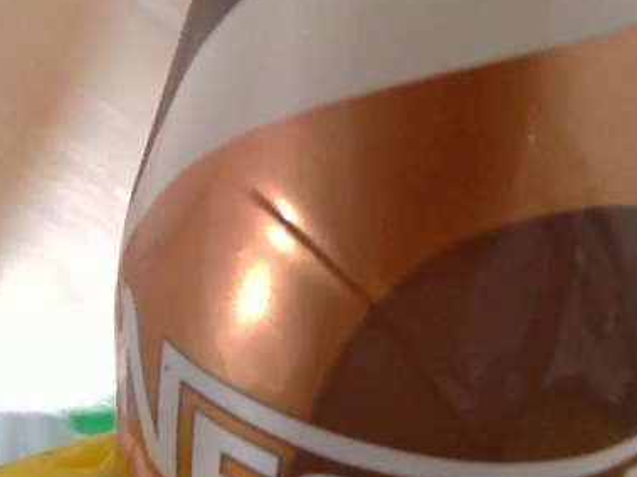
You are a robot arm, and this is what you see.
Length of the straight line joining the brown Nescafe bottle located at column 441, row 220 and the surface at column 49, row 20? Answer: 0.378 m
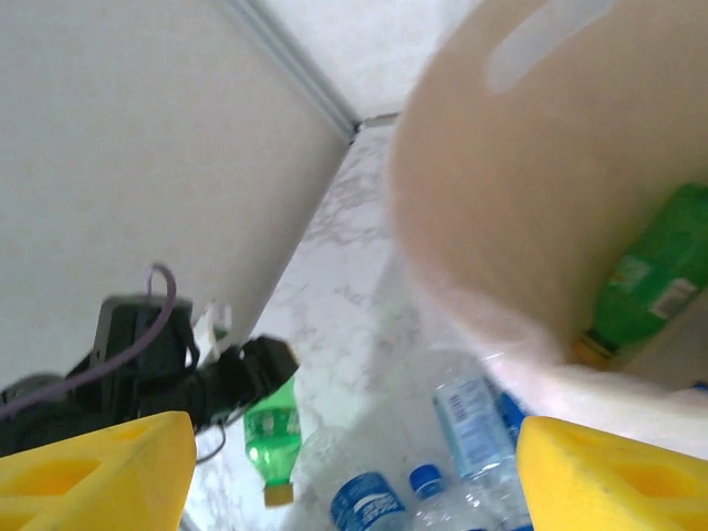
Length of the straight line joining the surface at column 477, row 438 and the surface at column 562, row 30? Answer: 0.306 m
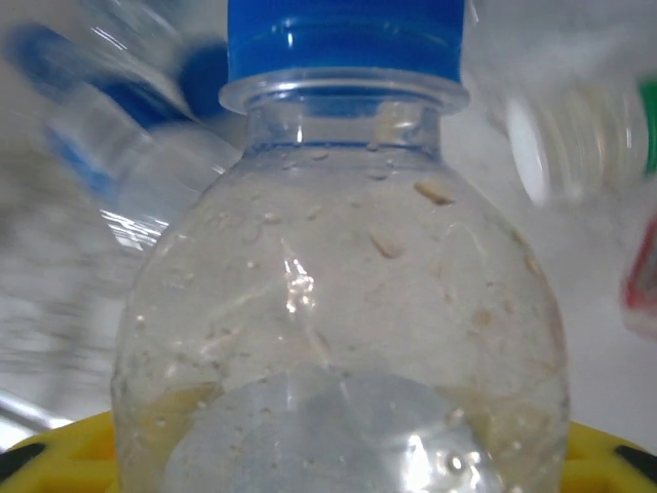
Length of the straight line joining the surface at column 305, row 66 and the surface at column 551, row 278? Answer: 0.148 m
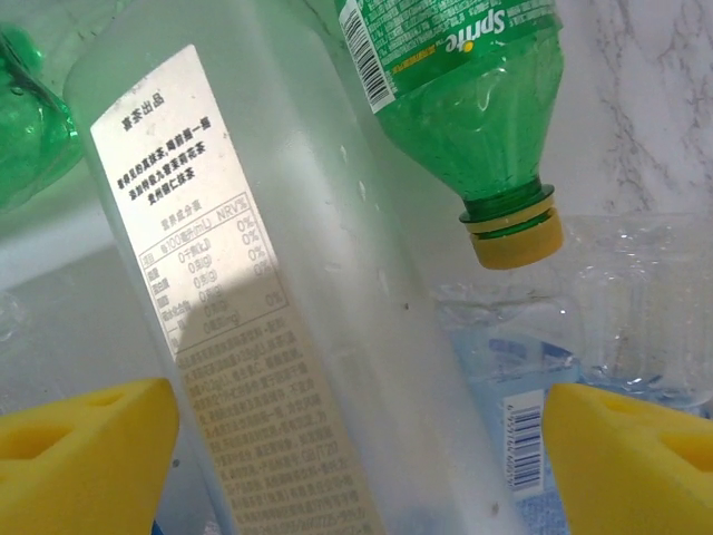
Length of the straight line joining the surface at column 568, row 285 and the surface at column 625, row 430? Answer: 0.145 m
